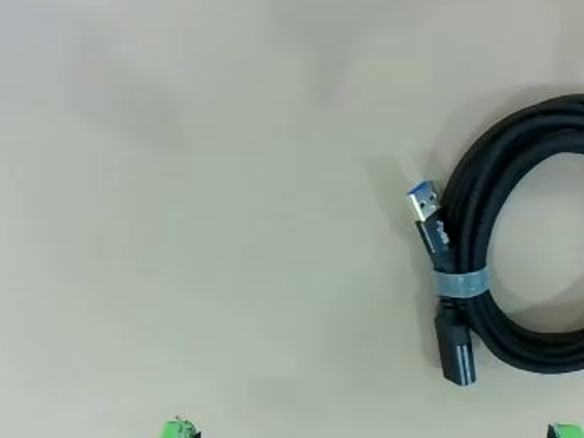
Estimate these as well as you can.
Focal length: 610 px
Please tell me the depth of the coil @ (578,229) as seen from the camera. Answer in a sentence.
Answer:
The z-distance from the camera to the coil @ (578,229) is 25.0cm.
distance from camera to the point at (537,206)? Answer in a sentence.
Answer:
By my estimate, the point at (537,206) is 24.7cm from the camera.
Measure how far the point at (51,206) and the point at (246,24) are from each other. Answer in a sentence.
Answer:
The 3D distance between the point at (51,206) and the point at (246,24) comes to 11.1cm.
